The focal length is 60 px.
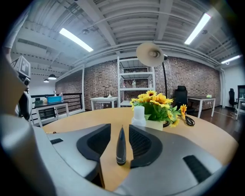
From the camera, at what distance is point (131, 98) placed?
222.7 cm

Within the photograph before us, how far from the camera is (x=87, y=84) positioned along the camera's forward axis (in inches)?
111.11

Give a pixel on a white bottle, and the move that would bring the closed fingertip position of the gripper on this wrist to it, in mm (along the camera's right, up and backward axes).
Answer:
(138,115), offset (51, 4, -29)

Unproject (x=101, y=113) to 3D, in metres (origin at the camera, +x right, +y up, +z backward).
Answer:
(-0.180, -0.161, -0.493)

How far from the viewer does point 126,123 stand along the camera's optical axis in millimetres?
319

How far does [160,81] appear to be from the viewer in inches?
75.44

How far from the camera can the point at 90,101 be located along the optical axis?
9.258ft

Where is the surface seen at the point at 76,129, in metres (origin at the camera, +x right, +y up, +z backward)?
(-0.233, -0.178, -0.231)

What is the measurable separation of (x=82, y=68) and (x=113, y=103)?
288.0cm

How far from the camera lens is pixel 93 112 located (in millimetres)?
505

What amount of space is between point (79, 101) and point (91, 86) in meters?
1.166

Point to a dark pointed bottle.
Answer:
(121, 147)

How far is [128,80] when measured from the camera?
221.2 cm

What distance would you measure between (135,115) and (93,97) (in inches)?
117.59

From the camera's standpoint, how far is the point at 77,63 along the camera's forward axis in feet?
8.206

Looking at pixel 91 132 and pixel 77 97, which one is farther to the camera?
pixel 77 97

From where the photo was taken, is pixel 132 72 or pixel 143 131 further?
pixel 132 72

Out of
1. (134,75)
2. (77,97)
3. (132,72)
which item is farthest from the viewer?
(77,97)

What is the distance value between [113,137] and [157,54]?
1.605 ft
